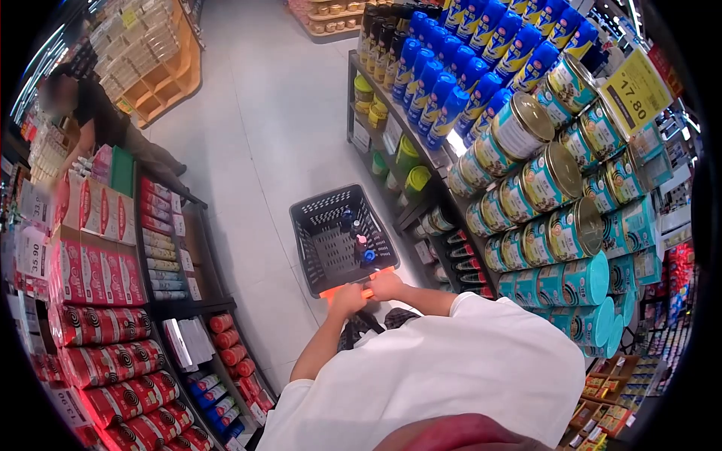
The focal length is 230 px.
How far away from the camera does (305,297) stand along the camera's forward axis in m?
1.419

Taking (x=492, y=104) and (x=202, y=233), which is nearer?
(x=492, y=104)

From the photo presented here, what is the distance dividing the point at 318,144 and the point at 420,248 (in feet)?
4.420

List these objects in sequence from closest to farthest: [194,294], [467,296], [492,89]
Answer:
[467,296]
[492,89]
[194,294]

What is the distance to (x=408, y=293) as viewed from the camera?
1.898 feet

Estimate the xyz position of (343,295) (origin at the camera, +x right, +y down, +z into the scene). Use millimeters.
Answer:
(-31, 230, 615)

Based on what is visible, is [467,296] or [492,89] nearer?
[467,296]

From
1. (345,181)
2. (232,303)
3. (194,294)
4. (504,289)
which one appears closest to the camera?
(504,289)

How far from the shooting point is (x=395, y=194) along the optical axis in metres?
1.387

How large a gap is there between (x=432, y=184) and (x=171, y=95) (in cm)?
263.3

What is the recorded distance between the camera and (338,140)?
6.702 feet

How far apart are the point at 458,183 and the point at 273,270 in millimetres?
1260

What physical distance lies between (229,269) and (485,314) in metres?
1.614

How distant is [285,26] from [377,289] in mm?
3051

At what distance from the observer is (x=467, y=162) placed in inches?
24.76

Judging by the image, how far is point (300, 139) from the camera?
206.2 centimetres

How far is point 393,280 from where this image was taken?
2.221 feet

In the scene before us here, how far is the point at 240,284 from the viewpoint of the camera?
141.8 centimetres

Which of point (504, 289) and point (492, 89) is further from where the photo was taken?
point (504, 289)

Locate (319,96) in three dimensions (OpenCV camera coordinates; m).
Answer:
(-0.325, -1.070, 1.952)

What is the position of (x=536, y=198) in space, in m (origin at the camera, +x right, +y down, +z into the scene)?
(0.418, -0.031, 0.415)

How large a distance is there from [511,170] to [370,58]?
731 mm

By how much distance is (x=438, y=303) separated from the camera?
17.80 inches
